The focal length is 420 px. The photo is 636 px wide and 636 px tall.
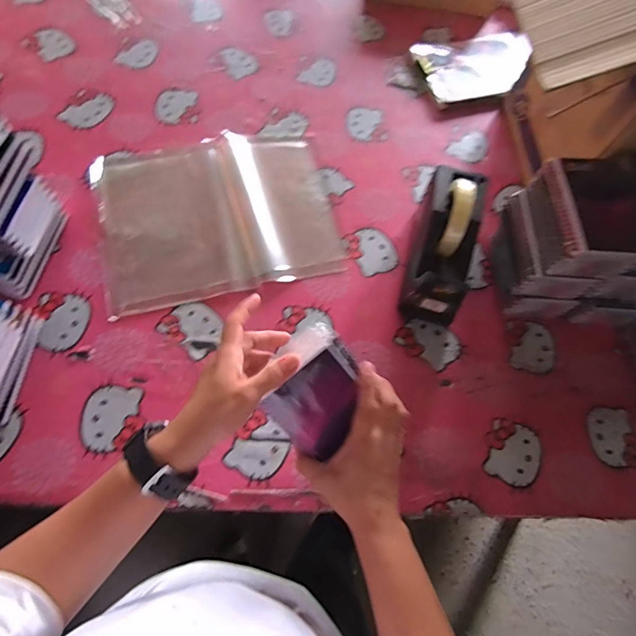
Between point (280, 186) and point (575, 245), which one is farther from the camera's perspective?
point (280, 186)

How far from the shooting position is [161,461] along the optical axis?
0.32m

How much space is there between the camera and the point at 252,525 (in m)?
1.19

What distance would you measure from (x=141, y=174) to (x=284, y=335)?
1.295 ft

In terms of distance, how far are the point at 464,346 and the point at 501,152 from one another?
1.226 ft

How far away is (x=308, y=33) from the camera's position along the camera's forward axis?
0.80 metres

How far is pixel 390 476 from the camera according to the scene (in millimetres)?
390

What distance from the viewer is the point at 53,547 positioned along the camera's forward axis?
1.006ft

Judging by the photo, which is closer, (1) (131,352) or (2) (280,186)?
(1) (131,352)

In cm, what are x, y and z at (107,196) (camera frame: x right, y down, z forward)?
(-31.1, -18.0, 61.3)

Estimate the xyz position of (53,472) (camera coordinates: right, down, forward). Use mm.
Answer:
(-303, 177, 476)

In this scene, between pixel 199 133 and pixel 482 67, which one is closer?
pixel 199 133

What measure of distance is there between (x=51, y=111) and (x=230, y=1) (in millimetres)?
420

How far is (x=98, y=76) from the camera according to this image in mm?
699

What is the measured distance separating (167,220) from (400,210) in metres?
0.35

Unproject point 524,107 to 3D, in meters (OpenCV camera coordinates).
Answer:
(0.351, -0.357, 0.705)

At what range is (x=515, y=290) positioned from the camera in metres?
0.54

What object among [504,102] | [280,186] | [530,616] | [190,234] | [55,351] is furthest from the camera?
[530,616]

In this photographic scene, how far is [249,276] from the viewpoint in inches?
22.99

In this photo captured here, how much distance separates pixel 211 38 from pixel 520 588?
1592 millimetres

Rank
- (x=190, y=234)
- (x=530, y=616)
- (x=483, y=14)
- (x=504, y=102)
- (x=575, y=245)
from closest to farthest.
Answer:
(x=575, y=245) < (x=190, y=234) < (x=504, y=102) < (x=483, y=14) < (x=530, y=616)

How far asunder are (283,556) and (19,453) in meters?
0.93

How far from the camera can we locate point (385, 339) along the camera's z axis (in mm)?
571
